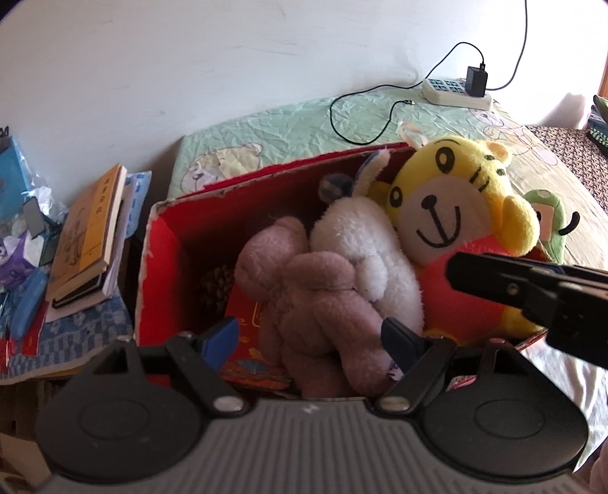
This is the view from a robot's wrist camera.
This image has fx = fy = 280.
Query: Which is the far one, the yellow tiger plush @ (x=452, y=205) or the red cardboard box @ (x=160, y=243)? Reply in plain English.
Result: I think the red cardboard box.
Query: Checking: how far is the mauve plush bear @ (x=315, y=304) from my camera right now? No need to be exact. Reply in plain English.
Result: I'd estimate 172 mm.
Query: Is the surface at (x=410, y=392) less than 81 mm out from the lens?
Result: Yes
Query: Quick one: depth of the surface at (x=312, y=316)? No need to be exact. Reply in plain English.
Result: 173 mm from the camera.
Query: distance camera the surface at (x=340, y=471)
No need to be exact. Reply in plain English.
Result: Close to 40 mm.
